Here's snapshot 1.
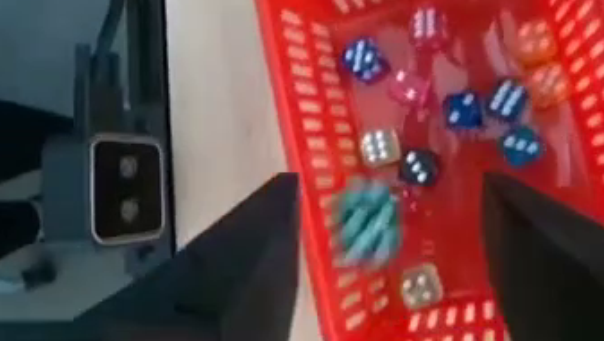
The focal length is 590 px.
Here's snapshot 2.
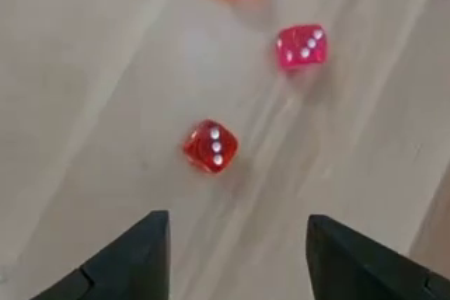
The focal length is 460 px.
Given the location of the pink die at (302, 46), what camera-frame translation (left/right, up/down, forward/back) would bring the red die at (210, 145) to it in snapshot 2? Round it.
right by 0.03 meters, up by 0.03 meters and forward by 0.01 meters
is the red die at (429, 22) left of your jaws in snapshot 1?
no
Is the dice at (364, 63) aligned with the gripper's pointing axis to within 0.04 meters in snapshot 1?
yes
